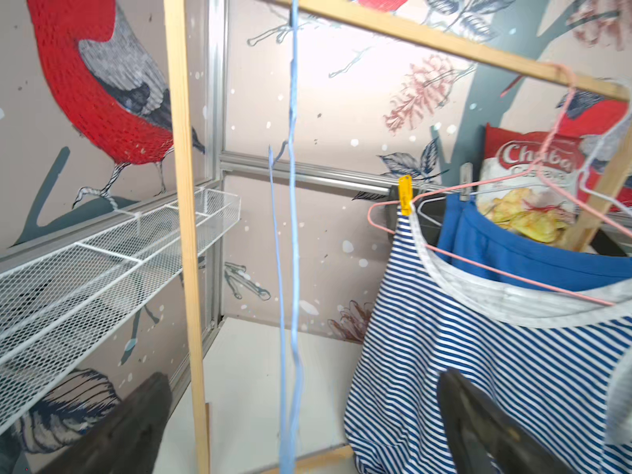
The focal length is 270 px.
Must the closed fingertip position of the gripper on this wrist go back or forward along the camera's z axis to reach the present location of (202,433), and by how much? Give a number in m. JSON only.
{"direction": "forward", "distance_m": 0.217}

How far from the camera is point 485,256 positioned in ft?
1.473

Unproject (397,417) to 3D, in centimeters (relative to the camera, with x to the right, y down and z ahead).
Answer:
(13.4, 28.3, 46.1)

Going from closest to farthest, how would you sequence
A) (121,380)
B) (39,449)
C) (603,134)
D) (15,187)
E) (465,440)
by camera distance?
(465,440)
(15,187)
(39,449)
(121,380)
(603,134)

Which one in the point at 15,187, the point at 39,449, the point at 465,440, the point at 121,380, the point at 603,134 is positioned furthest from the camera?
the point at 603,134

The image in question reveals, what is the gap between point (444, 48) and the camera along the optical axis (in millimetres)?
244

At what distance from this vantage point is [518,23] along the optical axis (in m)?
0.529

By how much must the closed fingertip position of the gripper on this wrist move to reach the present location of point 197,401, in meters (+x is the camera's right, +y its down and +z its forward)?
(-0.127, 0.124, 0.197)

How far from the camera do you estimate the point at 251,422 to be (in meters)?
0.505

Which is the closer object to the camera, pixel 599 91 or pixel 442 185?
pixel 599 91

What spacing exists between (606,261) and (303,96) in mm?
558

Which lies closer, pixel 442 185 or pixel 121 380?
pixel 121 380

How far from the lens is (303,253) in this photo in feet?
2.369

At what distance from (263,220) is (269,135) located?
200 mm

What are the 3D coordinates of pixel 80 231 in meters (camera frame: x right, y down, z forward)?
(-0.274, -0.006, 0.292)

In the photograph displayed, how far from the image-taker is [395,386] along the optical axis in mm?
461

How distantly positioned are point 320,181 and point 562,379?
47.6 cm

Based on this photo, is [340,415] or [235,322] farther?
[235,322]

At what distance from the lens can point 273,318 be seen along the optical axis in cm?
78.4

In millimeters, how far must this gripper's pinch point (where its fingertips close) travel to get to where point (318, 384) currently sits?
573

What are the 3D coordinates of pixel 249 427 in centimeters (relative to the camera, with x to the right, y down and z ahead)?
(-12.5, 33.3, 49.7)

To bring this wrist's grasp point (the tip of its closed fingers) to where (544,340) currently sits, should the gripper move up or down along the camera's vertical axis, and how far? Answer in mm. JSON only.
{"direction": "down", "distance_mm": 70}

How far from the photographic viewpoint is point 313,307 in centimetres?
77.0

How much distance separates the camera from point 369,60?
0.562m

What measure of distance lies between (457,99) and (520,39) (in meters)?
0.138

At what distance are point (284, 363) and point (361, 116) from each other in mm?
558

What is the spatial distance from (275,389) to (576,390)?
482mm
